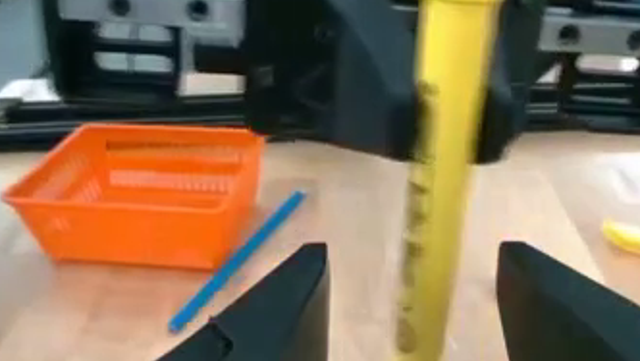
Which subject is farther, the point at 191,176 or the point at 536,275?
the point at 191,176

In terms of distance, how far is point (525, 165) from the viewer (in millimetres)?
525

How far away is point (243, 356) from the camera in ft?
0.22

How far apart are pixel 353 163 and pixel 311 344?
46.5 centimetres

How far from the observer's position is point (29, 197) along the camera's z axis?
0.43m

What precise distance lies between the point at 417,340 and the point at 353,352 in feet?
0.85

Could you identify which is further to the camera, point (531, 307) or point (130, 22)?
point (130, 22)

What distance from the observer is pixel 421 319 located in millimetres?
108

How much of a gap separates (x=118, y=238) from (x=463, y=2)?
0.38m

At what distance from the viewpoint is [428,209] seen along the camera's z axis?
0.10m

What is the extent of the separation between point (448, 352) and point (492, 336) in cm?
2.9

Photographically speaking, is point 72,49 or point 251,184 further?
point 251,184

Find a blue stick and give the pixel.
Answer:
(236, 257)

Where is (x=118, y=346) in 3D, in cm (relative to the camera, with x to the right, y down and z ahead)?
(-11.8, 9.8, 37.8)

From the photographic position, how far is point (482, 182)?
506 mm

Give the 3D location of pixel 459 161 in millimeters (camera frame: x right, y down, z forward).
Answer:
(23, -3, 100)

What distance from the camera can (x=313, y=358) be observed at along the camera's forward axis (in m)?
0.09

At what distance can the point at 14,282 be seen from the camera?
1.426 ft
